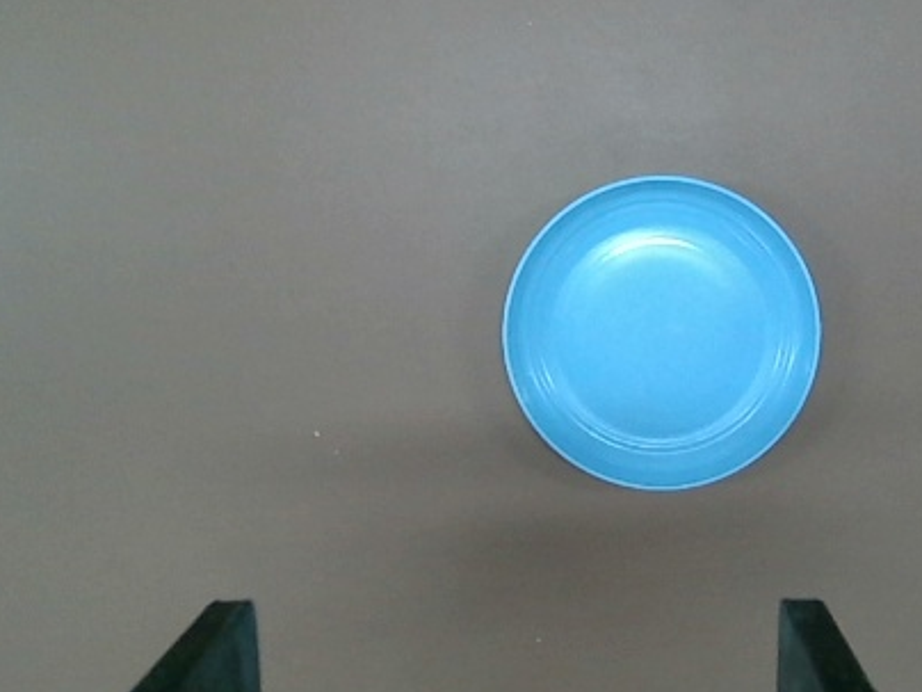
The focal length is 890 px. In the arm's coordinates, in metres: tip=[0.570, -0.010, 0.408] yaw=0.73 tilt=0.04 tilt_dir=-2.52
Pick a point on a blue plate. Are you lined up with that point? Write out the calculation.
Blue plate: pixel (662, 323)
Where the gripper would land: (588, 330)
Offset right in the picture ≈ 0.048 m
Offset up in the picture ≈ 0.004 m
Picture right, in the arm's axes = (cos(yaw), sin(yaw)) = (cos(0.73), sin(0.73)) = (0.745, 0.667)
Picture up, in the arm's axes = (-sin(yaw), cos(yaw)) = (-0.667, 0.745)
Move = offset right · picture right + offset up · picture up = 0.048 · (0.745, 0.667) + 0.004 · (-0.667, 0.745) = (0.033, 0.035) m
Target = tip + move = (0.570, -0.010) + (0.033, 0.035) = (0.603, 0.025) m
Distance to move = √(0.033² + 0.035²) = 0.048 m
Lined up (within 0.02 m)? 0.048 ≥ 0.02, so no
